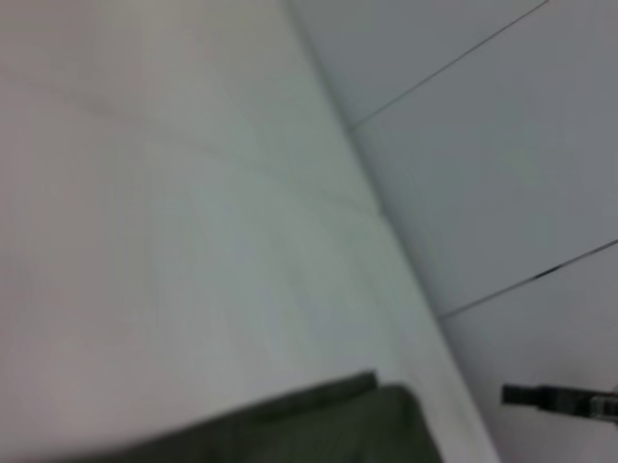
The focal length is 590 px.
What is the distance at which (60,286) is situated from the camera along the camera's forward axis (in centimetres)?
36.7

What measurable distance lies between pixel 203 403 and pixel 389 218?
67.7cm

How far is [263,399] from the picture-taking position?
47.9cm

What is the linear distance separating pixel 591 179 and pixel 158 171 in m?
0.661

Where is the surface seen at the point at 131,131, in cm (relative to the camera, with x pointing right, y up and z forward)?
(-15.1, 9.2, 52.5)

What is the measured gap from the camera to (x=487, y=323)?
940mm

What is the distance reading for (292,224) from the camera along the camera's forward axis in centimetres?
71.1

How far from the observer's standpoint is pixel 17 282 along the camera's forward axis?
0.343 m

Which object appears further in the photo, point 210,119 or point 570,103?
point 570,103

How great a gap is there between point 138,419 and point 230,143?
1.279ft

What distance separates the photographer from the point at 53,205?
15.70 inches

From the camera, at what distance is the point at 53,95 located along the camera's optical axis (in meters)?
0.461

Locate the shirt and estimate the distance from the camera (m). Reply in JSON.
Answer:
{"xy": [328, 428], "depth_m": 0.528}

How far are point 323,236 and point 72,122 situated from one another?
0.385 meters

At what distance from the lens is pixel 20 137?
40.7 centimetres

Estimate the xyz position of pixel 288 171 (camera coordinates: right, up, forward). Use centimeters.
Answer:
(-1.9, 8.7, 79.5)

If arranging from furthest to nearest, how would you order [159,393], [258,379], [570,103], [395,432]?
[570,103], [395,432], [258,379], [159,393]

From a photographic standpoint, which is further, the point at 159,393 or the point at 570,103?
the point at 570,103
